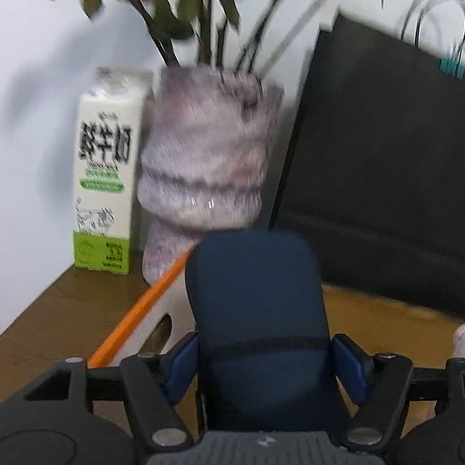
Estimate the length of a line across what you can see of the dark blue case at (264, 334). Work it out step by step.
True span ≈ 5.4 cm
Edge pixels: (198, 343), (328, 327)
Span in pixels = √((328 − 198)² + (343 − 327)²) = 131 px
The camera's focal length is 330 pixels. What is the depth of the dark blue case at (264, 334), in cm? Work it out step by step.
Depth = focal length × true span / span in pixels = 330 × 5.4 / 131 = 13.6 cm
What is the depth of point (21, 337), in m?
0.24
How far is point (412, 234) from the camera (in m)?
0.32
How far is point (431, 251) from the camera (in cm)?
31.8
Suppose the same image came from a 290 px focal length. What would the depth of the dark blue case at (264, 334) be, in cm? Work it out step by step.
Depth = focal length × true span / span in pixels = 290 × 5.4 / 131 = 12.0 cm
